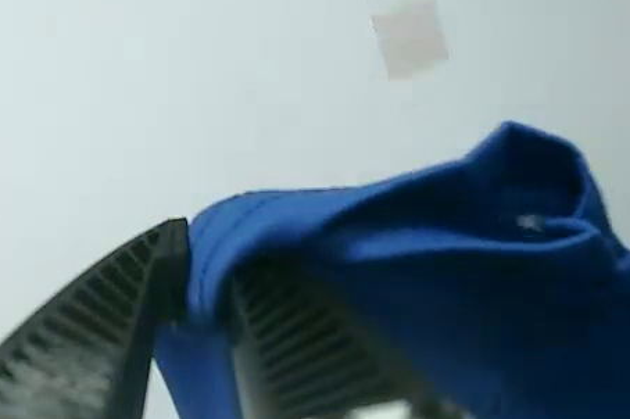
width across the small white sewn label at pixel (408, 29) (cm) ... 5.4
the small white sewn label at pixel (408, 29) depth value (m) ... 0.549
